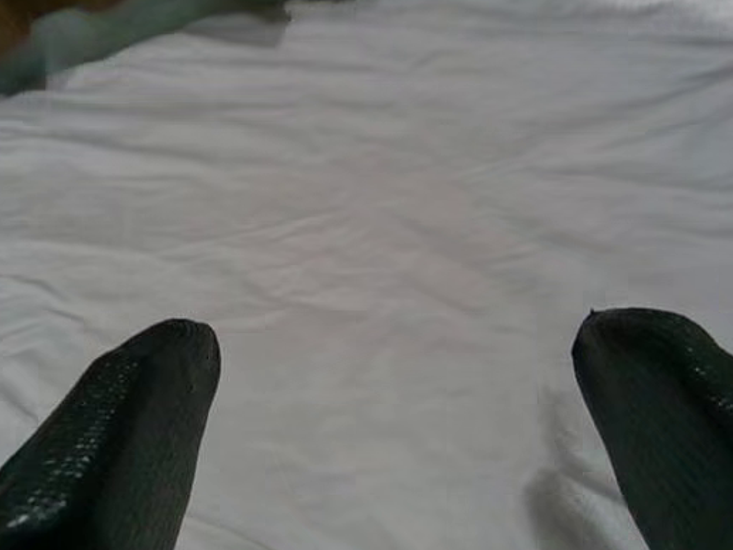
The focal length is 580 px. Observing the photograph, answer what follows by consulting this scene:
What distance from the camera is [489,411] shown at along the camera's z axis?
0.365m

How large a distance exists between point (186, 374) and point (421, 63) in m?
0.650

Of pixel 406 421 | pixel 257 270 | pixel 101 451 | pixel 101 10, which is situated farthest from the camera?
pixel 101 10

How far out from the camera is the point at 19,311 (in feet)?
1.716

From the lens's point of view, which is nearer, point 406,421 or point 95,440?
point 95,440

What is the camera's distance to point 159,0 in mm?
831

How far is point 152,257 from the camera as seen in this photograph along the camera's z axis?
544 mm

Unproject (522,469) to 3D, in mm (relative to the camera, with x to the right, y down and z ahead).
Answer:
(91, 114, 333)

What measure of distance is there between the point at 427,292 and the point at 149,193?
34.0cm

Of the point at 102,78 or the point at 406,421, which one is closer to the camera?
the point at 406,421

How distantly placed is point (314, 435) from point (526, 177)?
295 millimetres

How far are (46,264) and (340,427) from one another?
36.8cm

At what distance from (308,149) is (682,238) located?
36.6 centimetres

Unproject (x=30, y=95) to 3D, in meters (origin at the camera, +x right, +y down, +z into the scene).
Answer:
(-0.479, -0.256, 0.814)

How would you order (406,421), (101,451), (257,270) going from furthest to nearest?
1. (257,270)
2. (406,421)
3. (101,451)

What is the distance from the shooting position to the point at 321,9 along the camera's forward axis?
32.36 inches

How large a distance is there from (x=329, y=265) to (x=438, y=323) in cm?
11.7

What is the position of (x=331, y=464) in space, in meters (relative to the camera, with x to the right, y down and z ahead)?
(-0.023, 0.122, 0.365)

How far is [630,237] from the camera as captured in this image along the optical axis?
44.3 cm

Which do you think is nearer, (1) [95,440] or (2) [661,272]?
(1) [95,440]

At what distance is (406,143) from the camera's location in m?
0.586

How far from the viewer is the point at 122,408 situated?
2.63 inches

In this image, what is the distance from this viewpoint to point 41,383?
0.460 metres
